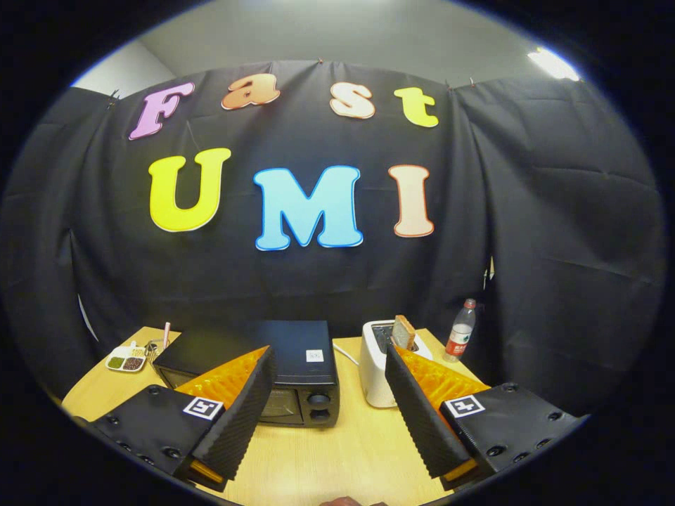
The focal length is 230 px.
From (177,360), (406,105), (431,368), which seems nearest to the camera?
(431,368)

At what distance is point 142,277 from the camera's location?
581 mm

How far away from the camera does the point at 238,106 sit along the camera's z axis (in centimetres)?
60.8

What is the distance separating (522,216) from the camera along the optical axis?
60.7cm

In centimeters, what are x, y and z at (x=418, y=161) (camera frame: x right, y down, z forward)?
(32.6, -42.0, 80.0)

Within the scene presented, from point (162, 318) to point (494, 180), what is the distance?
4.689 ft

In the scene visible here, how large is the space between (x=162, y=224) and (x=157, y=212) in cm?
5.6

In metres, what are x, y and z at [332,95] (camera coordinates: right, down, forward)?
(-0.018, -0.729, 0.696)

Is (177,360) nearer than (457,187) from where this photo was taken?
Yes

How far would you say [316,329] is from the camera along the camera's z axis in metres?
0.470

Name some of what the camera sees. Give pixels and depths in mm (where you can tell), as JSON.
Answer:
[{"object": "wooden bench", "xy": [335, 457]}, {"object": "white pop-up toaster", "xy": [376, 372], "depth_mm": 363}, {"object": "plastic bottle", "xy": [461, 330], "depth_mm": 527}, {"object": "black toaster oven", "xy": [300, 372], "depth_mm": 310}, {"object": "small white divided dish", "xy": [126, 360]}]

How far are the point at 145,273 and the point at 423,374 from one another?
34.69 inches

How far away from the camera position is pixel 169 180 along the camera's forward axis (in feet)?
1.909

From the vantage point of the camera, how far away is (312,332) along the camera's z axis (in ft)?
1.508

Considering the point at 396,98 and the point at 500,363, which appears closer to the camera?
the point at 500,363

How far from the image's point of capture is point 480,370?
2.294 ft

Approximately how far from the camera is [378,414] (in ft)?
1.209

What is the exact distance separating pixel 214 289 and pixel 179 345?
35.9 centimetres
